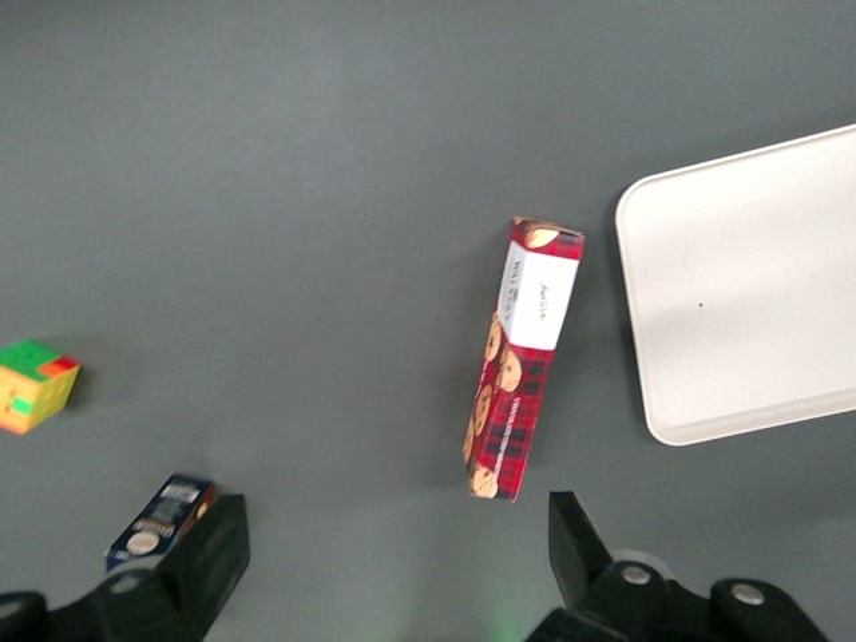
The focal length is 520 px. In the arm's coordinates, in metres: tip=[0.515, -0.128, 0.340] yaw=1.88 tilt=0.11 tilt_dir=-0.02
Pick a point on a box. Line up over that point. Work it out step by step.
Box: pixel (545, 250)
Where the gripper would land: (428, 289)
Offset right in the image ≈ 0.091 m
Offset up in the image ≈ 0.044 m
Image right, in the arm's axes = (cos(yaw), sin(yaw)) = (cos(1.88), sin(1.88)) = (-0.304, 0.953)
Image up, in the arm's axes = (-sin(yaw), cos(yaw)) = (-0.953, -0.304)
Move = offset right × image right + offset up × image up = 0.091 × (-0.304, 0.953) + 0.044 × (-0.953, -0.304) = (-0.070, 0.073) m
New position = tip + move = (0.515, -0.128) + (-0.070, 0.073) = (0.445, -0.055) m
Distance to move = √((-0.070)² + 0.073²) = 0.101 m
Lined up before moving (within 0.02 m)? 0.101 ≥ 0.02, so no
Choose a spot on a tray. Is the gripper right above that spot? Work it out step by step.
Tray: pixel (738, 244)
Where the gripper would land: (428, 289)
Offset right in the image ≈ 0.280 m
Offset up in the image ≈ 0.040 m
Image right, in the arm's axes = (cos(yaw), sin(yaw)) = (cos(1.88), sin(1.88)) = (-0.304, 0.953)
Image up, in the arm's axes = (-sin(yaw), cos(yaw)) = (-0.953, -0.304)
Move = offset right × image right + offset up × image up = 0.280 × (-0.304, 0.953) + 0.040 × (-0.953, -0.304) = (-0.123, 0.255) m
New position = tip + move = (0.515, -0.128) + (-0.123, 0.255) = (0.392, 0.127) m
Distance to move = √((-0.123)² + 0.255²) = 0.283 m
Lined up (within 0.02 m)? 0.283 ≥ 0.02, so no
